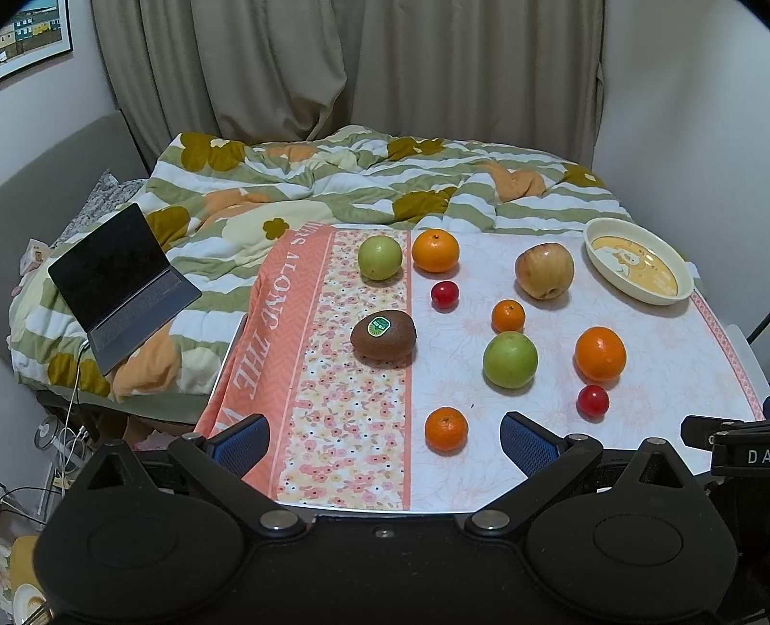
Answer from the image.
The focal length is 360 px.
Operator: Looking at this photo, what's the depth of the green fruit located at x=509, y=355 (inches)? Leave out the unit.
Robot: 12.2
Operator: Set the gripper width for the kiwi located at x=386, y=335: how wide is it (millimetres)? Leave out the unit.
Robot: 62
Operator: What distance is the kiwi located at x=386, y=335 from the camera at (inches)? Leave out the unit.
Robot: 13.2
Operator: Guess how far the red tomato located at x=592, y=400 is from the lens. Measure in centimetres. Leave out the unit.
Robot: 29.3
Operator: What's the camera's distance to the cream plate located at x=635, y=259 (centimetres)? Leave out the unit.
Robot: 46.9
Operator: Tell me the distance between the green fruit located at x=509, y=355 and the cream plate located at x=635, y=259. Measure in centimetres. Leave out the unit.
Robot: 36.0
